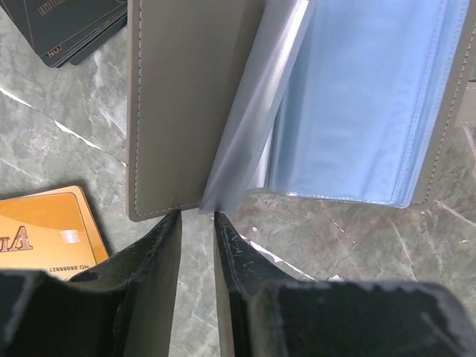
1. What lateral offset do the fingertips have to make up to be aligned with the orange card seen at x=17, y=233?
0.105 metres to the left
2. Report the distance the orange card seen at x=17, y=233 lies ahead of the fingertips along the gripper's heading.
0.010 metres
